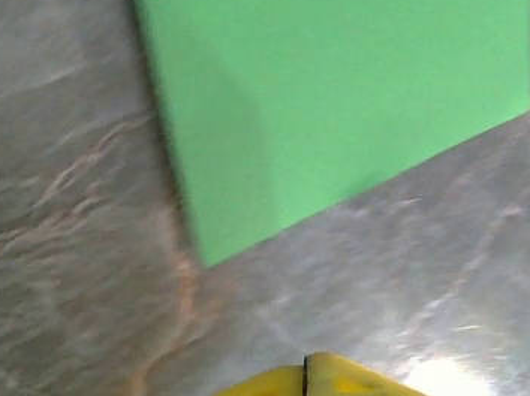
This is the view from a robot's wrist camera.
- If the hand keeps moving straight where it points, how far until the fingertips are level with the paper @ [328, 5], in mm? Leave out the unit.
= 34
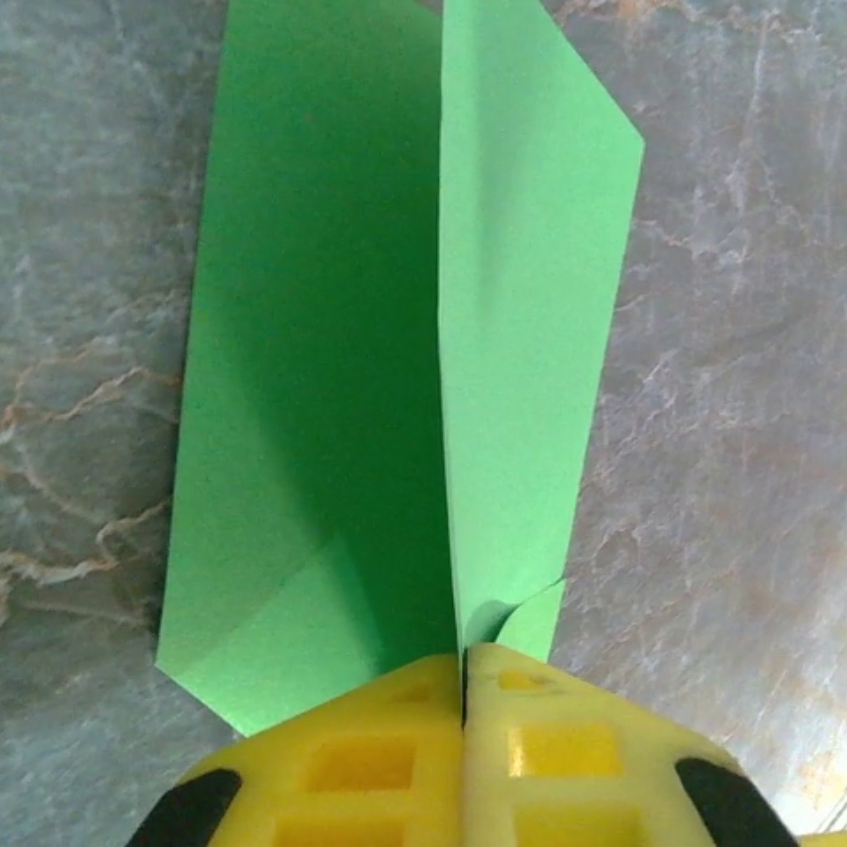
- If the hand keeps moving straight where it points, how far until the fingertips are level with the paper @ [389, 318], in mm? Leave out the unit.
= 36
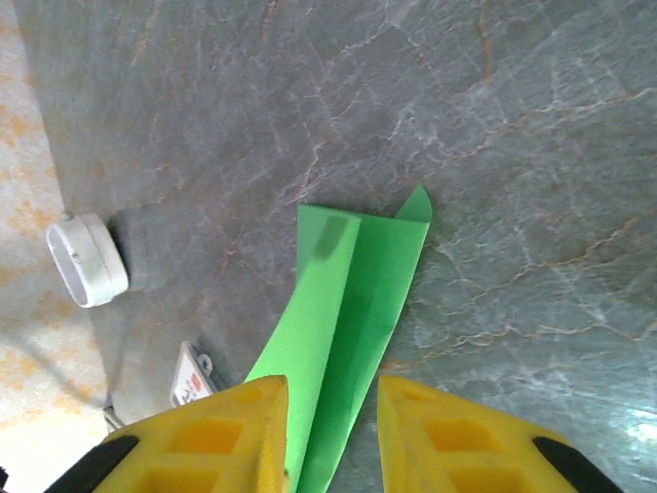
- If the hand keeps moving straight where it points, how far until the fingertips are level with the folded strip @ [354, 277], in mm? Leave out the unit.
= 75
